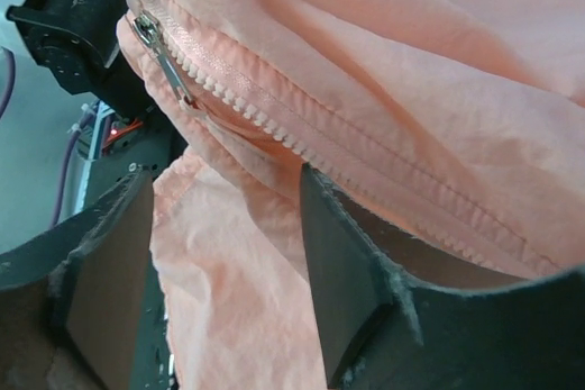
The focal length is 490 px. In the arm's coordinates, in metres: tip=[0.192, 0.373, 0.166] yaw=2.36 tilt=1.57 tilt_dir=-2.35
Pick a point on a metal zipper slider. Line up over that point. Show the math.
Metal zipper slider: pixel (145, 25)
Spot straight below the gripper: (375, 312)
Offset right in the image ~ -0.008 m
Offset up in the image ~ 0.038 m
Image right, in the arm's axes = (cos(yaw), sin(yaw)) = (cos(2.36), sin(2.36)) = (-0.710, 0.704)
Image up, in the arm's axes = (-sin(yaw), cos(yaw)) = (-0.704, -0.710)
Move = offset right * image right + offset up * image up = -0.008 * (-0.710, 0.704) + 0.038 * (-0.704, -0.710) = (-0.021, -0.033) m
Goal = tip + move = (0.192, 0.373) + (-0.021, -0.033) = (0.171, 0.340) m
Length of the move = sqrt((-0.021)**2 + (-0.033)**2) = 0.039 m
Lined up already (within 0.02 m)? 0.039 >= 0.02, so no
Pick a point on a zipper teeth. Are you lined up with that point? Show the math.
Zipper teeth: pixel (245, 109)
Spot straight below the gripper: (375, 312)
Offset right in the image ~ 0.020 m (as if seen from straight overhead; perspective puts the point's pixel left of the landing spot)
Offset up in the image ~ 0.001 m
Image right, in the arm's axes = (cos(yaw), sin(yaw)) = (cos(2.36), sin(2.36)) = (-0.710, 0.704)
Image up, in the arm's axes = (-sin(yaw), cos(yaw)) = (-0.704, -0.710)
Move = offset right * image right + offset up * image up = 0.020 * (-0.710, 0.704) + 0.001 * (-0.704, -0.710) = (-0.015, 0.013) m
Goal = tip + move = (0.192, 0.373) + (-0.015, 0.013) = (0.177, 0.386) m
Length of the move = sqrt((-0.015)**2 + 0.013**2) = 0.01985 m
Lined up (within 0.02 m)? 0.01985 < 0.02, so yes
